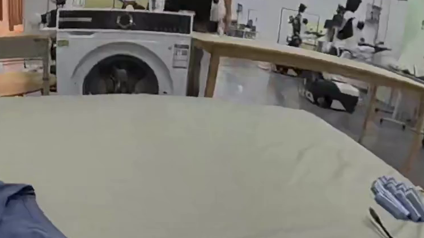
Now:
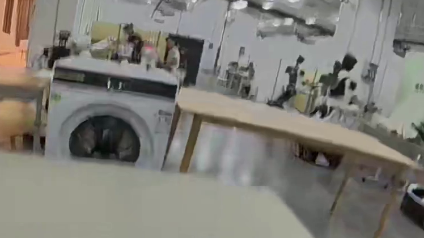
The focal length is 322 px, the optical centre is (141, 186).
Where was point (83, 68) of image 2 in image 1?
[88, 11]
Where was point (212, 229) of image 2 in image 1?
[260, 139]
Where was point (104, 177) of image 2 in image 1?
[128, 106]
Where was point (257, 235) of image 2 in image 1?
[308, 144]
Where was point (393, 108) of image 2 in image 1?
[403, 47]
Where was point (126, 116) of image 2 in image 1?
[140, 54]
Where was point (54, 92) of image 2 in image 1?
[61, 38]
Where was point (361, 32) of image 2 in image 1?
out of view
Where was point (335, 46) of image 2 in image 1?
out of view
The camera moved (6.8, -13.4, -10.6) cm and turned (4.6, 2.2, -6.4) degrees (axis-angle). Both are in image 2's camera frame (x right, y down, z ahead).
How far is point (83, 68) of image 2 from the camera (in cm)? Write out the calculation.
Same point in image 1: (88, 11)
Lens distortion: too large to triangulate
Depth ≈ 137.8 cm
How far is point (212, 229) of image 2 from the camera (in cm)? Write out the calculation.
Same point in image 1: (260, 139)
Lens distortion: too large to triangulate
Depth ≈ 82.1 cm
